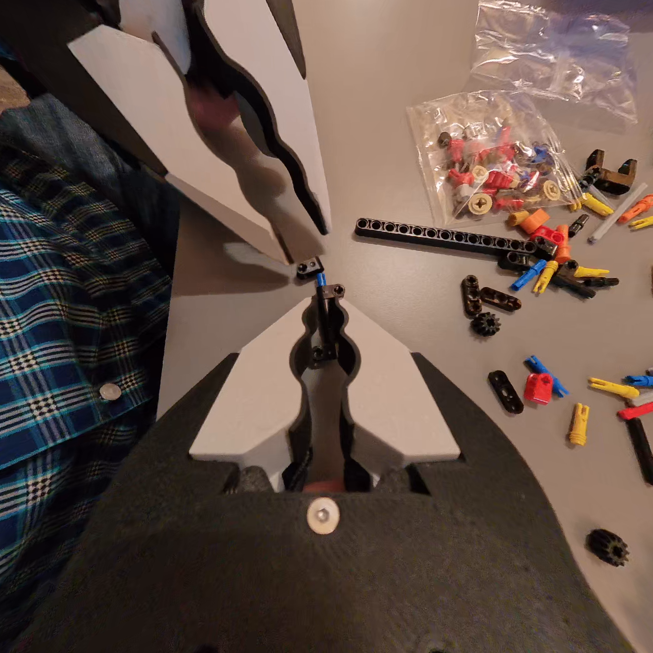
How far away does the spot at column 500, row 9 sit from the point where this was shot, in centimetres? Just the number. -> 20.9
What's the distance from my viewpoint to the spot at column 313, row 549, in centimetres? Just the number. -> 4.5
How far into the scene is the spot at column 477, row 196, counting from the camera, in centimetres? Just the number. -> 16.6
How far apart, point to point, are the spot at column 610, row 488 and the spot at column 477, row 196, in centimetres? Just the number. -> 16.9
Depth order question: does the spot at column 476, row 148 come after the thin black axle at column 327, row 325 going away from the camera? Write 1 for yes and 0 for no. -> 1
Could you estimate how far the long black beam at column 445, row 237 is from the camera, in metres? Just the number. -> 0.162
